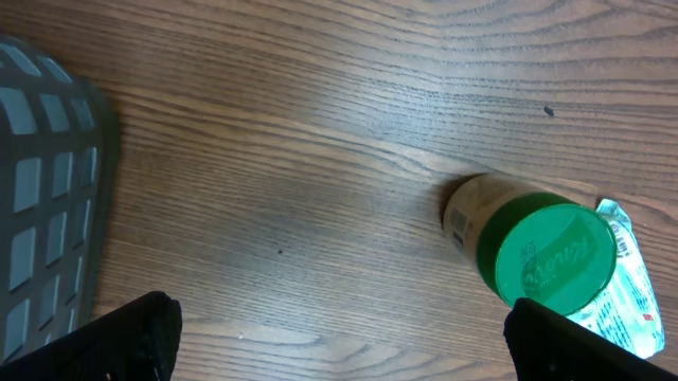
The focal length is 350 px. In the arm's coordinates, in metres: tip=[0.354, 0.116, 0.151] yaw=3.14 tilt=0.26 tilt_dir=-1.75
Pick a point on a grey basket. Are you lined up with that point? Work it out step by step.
Grey basket: at (57, 116)
Spot straight below the gripper: (329, 194)
Gap right in the picture ~ -0.128 m
Gap up in the picture ~ 0.054 m
Picture right, in the arm's axes = (cos(yaw), sin(yaw)) = (cos(3.14), sin(3.14)) = (-1.000, 0.002)
Picture up, in the arm's axes = (-sin(yaw), cos(yaw)) = (-0.002, -1.000)
Move = gap right * picture right + gap up * picture up = -0.128 * (-1.000, 0.002) + 0.054 * (-0.002, -1.000) = (0.128, -0.054) m
New position = tip + move = (0.354, 0.116) + (0.128, -0.054) = (0.482, 0.062) m
Distance to move = sqrt(0.128**2 + (-0.054)**2) = 0.139 m
Lined up (within 0.02 m)? 0.139 >= 0.02, so no
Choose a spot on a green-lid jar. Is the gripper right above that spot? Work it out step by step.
Green-lid jar: at (535, 241)
Spot straight below the gripper: (329, 194)
Gap right in the picture ~ 0.105 m
Gap up in the picture ~ -0.008 m
Picture right, in the arm's axes = (cos(yaw), sin(yaw)) = (cos(3.14), sin(3.14)) = (-1.000, 0.002)
Picture up, in the arm's axes = (-sin(yaw), cos(yaw)) = (-0.002, -1.000)
Move = gap right * picture right + gap up * picture up = 0.105 * (-1.000, 0.002) + (-0.008) * (-0.002, -1.000) = (-0.105, 0.008) m
New position = tip + move = (0.354, 0.116) + (-0.105, 0.008) = (0.249, 0.124) m
Distance to move = sqrt((-0.105)**2 + 0.008**2) = 0.105 m
Lined up (within 0.02 m)? 0.105 >= 0.02, so no
